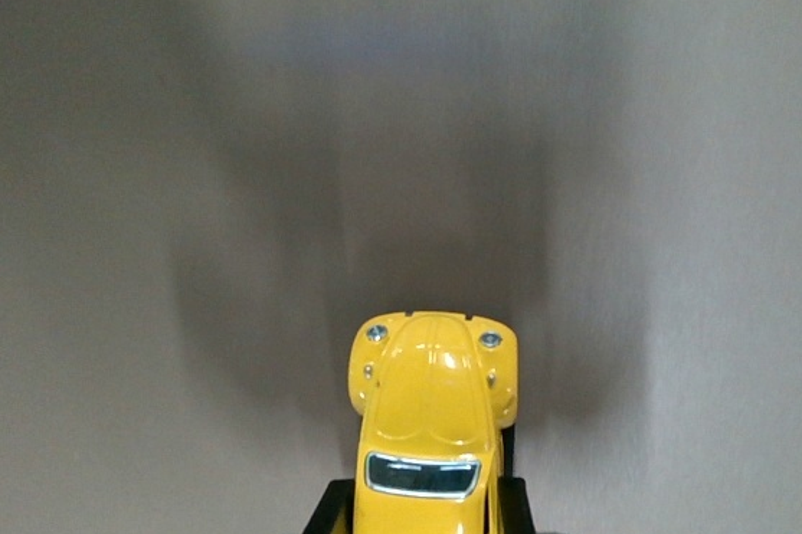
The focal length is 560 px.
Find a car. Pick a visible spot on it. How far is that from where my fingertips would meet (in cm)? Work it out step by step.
Where the fingertips would meet: at (427, 504), depth ≈ 16.4 cm
Car: at (428, 488), depth ≈ 13.3 cm
Forward = object depth - fingertip depth = 13.3 - 16.4 = -3.1 cm
Right of the fingertips ≈ 0.2 cm
Down from the fingertips ≈ -1.5 cm
Distance = √(forward² + right² + down²) = √((-3.1)² + 0.2² + (-1.5)²) = 3.4 cm
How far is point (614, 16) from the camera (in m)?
0.15
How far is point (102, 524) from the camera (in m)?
0.19
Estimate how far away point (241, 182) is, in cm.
16.2
